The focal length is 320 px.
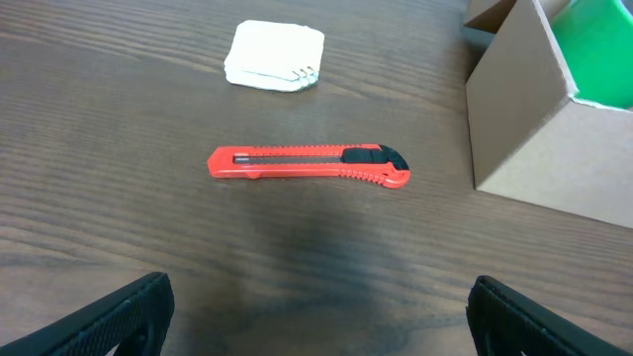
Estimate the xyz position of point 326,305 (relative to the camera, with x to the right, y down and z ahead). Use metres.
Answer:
(0.004, 0.075, 0.190)

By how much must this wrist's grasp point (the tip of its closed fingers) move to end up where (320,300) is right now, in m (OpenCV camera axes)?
(0.001, 0.039, 0.096)

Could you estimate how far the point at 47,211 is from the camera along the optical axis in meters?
0.197

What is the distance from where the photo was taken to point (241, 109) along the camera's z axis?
0.267 m

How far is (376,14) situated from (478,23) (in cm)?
11.5

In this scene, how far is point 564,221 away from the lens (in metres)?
0.250

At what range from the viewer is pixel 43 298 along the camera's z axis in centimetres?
17.1

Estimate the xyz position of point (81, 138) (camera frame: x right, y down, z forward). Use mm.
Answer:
(-172, -29, 229)

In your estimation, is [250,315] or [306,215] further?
[306,215]

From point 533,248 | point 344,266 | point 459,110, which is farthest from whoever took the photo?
point 459,110

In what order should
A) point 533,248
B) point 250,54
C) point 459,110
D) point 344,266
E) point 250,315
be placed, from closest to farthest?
point 250,315 < point 344,266 < point 533,248 < point 250,54 < point 459,110

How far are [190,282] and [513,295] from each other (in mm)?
166

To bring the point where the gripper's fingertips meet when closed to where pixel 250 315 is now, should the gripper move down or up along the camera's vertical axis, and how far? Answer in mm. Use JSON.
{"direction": "down", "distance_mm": 44}

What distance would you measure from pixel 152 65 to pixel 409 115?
0.233 m

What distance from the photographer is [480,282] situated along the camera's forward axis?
9.1 cm

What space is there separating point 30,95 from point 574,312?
0.420 meters

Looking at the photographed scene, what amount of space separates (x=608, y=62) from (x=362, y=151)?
0.554 ft

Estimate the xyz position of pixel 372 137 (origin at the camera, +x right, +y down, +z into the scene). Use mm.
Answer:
(44, -34, 270)

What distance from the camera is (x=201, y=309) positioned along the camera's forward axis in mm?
179

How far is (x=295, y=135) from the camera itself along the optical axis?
259mm

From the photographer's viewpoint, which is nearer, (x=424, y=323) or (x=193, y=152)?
(x=424, y=323)

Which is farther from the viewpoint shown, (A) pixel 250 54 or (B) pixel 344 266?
(A) pixel 250 54

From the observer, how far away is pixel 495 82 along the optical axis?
265mm

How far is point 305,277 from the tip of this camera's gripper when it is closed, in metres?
0.106

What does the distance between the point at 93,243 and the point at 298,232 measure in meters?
0.123

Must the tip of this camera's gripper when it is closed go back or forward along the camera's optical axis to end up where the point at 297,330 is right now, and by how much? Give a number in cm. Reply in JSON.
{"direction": "forward", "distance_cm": 8.5}

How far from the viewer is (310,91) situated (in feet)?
0.955
